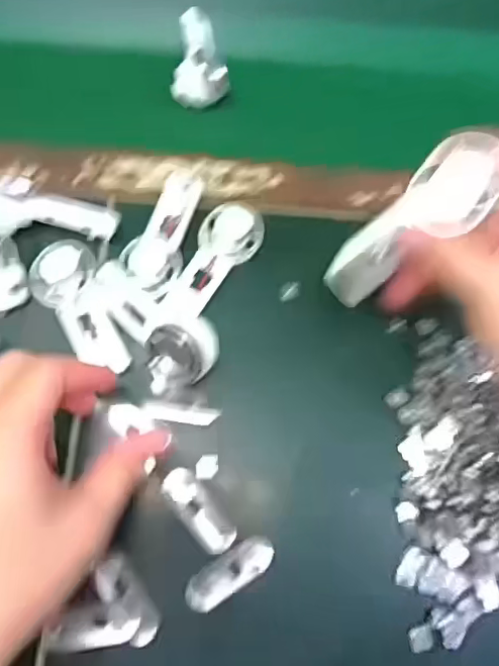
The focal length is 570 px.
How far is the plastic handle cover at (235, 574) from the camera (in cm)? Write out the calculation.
Edge pixels: (186, 602), (272, 544)
Real size ≈ 5.8 cm
Size in the image = √((272 - 186)² + (602 - 544)²) = 104 px
Depth = focal length · real size / size in the image = 570 · 5.8 / 104 = 31.8 cm
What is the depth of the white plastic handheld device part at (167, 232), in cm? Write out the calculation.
Edge pixels: (201, 179), (137, 283)
Real size ≈ 8.4 cm
Size in the image = √((201 - 137)² + (283 - 179)²) = 122 px
Depth = focal length · real size / size in the image = 570 · 8.4 / 122 = 39.2 cm
